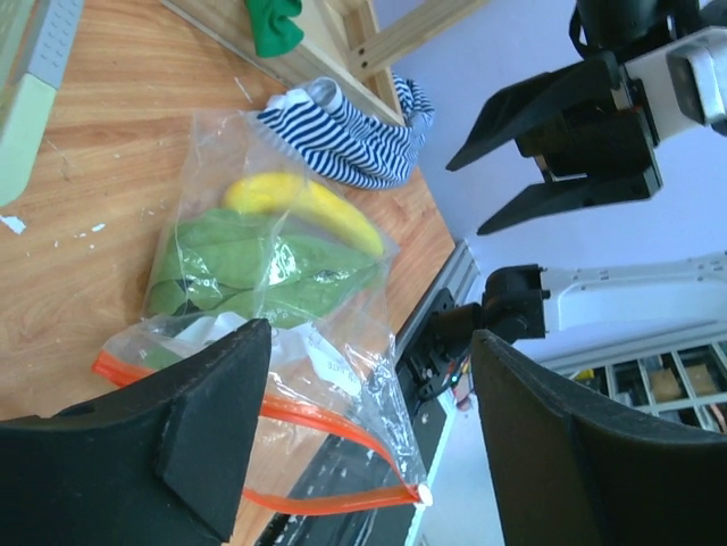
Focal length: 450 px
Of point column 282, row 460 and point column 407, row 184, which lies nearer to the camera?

Point column 282, row 460.

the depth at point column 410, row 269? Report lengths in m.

Around 0.599 metres.

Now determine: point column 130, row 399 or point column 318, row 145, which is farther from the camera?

Point column 318, row 145.

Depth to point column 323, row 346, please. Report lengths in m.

Around 0.266 metres.

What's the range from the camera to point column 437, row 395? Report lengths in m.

Around 0.523 metres.

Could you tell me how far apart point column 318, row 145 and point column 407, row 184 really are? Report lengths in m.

Around 0.261 metres.

